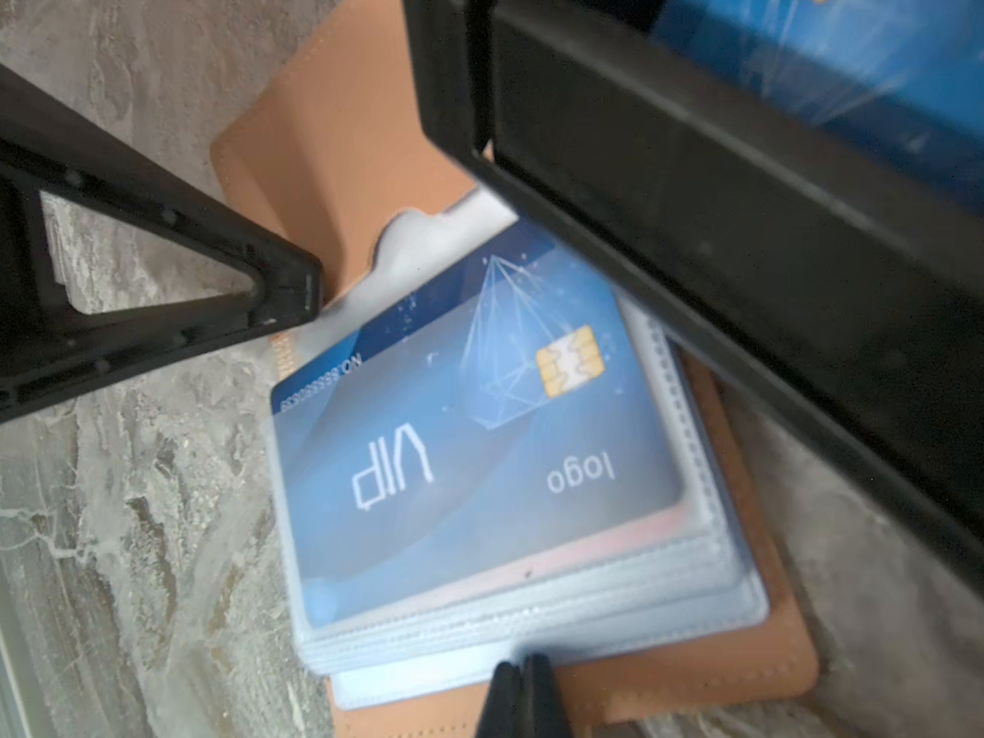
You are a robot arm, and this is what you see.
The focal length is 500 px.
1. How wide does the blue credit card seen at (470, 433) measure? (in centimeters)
5.4 cm.
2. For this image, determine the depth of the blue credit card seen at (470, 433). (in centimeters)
9.2 cm.
